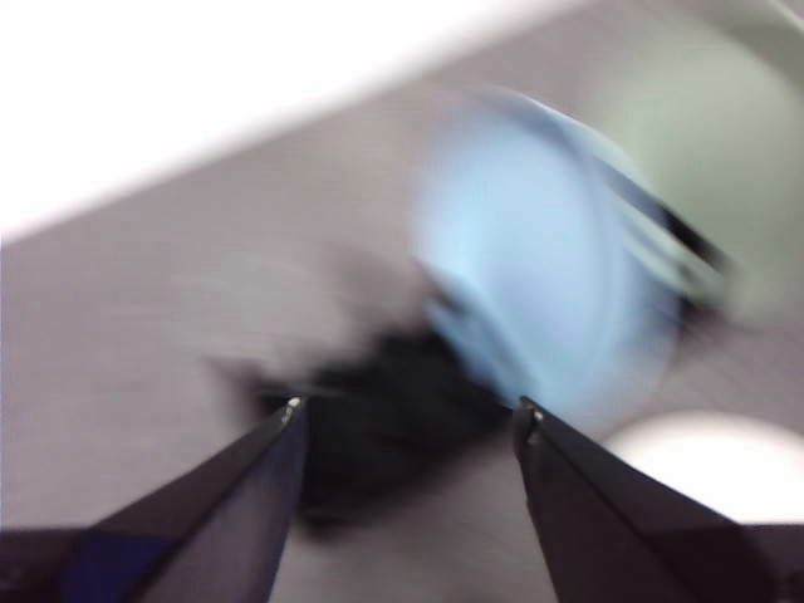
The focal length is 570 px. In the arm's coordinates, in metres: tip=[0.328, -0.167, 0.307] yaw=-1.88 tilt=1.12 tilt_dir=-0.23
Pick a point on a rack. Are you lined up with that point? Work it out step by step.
Rack: at (391, 429)
Going straight down, the gripper lands: below the picture
Offset right in the picture ≈ -0.060 m
Offset up in the picture ≈ 0.167 m
Picture right, in the arm's axes = (cos(yaw), sin(yaw)) = (cos(-1.88), sin(-1.88)) = (-0.304, -0.953)
Picture up, in the arm's axes = (-sin(yaw), cos(yaw)) = (0.953, -0.304)
Move = offset right × picture right + offset up × picture up = -0.060 × (-0.304, -0.953) + 0.167 × (0.953, -0.304) = (0.177, 0.006) m
New position = tip + move = (0.328, -0.167) + (0.177, 0.006) = (0.505, -0.161) m
Length of the move = √(0.177² + 0.006²) = 0.177 m
Lined up (within 0.02 m)? 0.177 ≥ 0.02, so no
